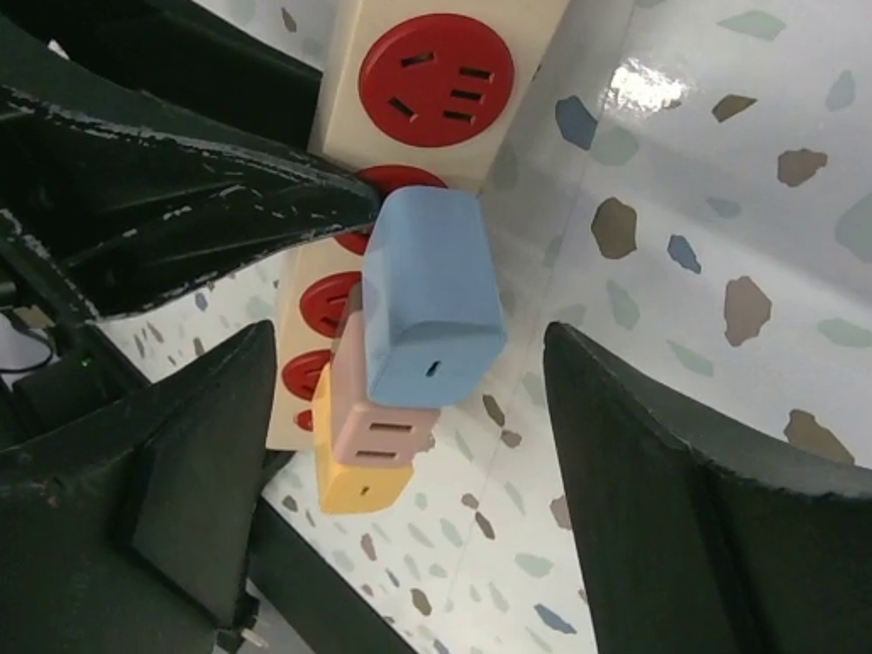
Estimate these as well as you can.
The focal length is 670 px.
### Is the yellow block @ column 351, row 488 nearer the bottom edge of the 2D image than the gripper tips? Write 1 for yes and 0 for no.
1

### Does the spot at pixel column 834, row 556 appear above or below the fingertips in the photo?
below

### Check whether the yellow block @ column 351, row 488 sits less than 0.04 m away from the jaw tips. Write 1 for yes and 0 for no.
0

